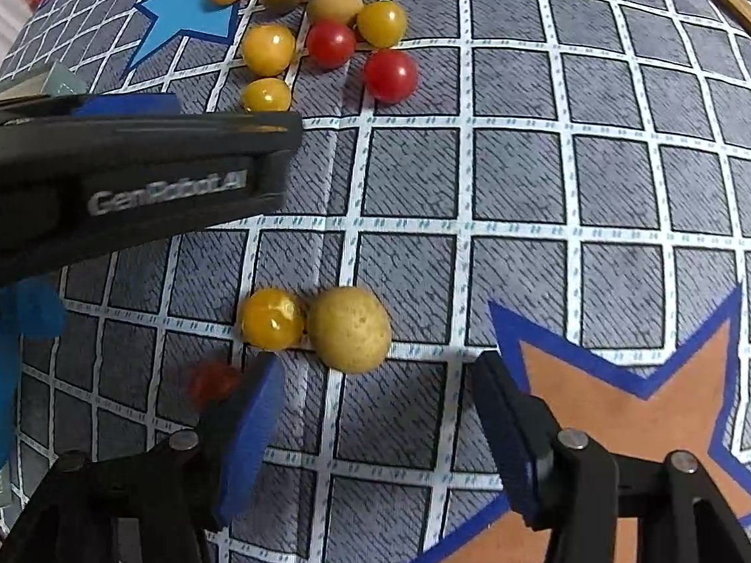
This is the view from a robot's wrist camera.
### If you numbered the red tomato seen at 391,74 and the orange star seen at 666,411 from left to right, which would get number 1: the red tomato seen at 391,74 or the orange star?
the red tomato

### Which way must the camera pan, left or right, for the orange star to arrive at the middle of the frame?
right

